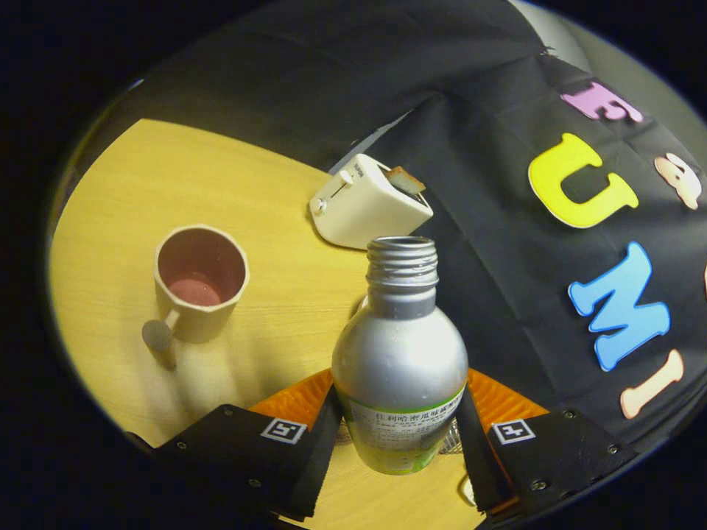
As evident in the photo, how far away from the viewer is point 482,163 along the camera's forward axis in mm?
604

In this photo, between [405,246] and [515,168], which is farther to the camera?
[515,168]

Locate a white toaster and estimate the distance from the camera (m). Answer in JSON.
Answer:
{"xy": [367, 202], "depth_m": 0.381}

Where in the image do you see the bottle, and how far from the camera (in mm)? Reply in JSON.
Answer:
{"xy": [399, 353], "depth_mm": 84}

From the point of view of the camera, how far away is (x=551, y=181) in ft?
1.54

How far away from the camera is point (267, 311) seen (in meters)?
0.28

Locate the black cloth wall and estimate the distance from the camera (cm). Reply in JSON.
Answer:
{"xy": [501, 243], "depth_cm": 55.7}

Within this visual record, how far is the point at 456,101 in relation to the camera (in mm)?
672

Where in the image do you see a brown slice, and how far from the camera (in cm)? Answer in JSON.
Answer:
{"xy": [405, 180], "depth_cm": 43.3}

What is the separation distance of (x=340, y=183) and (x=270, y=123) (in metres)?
0.63

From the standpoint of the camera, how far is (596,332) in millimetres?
355

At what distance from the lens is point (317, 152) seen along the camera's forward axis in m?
0.92

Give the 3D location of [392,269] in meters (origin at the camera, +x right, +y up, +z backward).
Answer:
(0.014, -0.002, -0.087)

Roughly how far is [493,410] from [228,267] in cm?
23.1

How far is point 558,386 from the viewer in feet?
1.28

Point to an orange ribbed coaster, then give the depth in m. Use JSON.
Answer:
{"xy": [294, 401], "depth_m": 0.097}

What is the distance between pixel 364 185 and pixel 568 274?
0.55 m

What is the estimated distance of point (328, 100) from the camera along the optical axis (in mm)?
693

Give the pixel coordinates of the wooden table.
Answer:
(147, 191)

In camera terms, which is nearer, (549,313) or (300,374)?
(300,374)

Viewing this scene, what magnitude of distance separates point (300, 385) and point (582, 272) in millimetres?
673

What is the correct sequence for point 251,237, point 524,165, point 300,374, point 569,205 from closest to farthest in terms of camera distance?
point 300,374, point 251,237, point 569,205, point 524,165

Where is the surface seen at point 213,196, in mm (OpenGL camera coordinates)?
(-243, 129, -341)
